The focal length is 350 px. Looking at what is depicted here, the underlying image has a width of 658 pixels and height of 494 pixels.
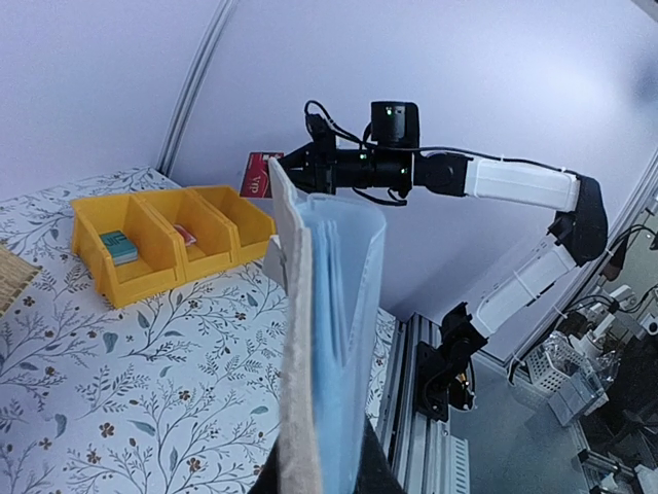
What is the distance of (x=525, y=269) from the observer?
1.539ft

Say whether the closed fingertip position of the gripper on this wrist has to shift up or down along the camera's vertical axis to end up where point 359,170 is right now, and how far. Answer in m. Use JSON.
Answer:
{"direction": "up", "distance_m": 0.151}

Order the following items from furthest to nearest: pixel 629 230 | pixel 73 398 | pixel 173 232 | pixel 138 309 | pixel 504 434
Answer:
pixel 629 230 → pixel 504 434 → pixel 173 232 → pixel 138 309 → pixel 73 398

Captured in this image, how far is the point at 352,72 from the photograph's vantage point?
2.203ft

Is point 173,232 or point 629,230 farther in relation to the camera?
point 629,230

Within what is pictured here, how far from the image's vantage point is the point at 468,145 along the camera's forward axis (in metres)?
0.657

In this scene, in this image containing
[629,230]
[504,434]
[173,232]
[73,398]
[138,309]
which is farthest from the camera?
[629,230]

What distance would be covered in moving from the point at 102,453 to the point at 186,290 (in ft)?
0.961

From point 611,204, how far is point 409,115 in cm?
54.7

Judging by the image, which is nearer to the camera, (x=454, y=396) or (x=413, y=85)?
(x=454, y=396)

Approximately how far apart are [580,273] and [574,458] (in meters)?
0.432

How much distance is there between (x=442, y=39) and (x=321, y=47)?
10.05 inches

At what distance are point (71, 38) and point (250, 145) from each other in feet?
1.520

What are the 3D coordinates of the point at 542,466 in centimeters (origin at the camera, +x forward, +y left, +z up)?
(49.5, -42.3, -43.8)

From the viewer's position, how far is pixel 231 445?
0.333 metres

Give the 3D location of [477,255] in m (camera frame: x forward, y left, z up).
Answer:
(0.719, -0.333, -0.030)

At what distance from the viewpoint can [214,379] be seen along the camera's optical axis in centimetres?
40.1

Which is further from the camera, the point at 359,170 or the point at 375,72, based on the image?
the point at 375,72

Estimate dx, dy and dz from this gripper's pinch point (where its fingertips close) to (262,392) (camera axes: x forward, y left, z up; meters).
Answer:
(0.326, 0.082, -0.143)

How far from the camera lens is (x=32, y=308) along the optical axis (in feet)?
1.067

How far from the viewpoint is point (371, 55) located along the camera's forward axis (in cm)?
64.9

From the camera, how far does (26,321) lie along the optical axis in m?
0.306

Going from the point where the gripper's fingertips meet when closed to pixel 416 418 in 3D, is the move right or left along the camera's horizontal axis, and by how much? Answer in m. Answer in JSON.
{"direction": "right", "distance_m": 0.145}

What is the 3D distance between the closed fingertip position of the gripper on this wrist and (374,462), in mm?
32

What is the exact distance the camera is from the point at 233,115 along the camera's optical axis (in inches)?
30.25

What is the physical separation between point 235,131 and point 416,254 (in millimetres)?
503

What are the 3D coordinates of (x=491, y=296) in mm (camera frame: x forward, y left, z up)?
(502, -260, -86)
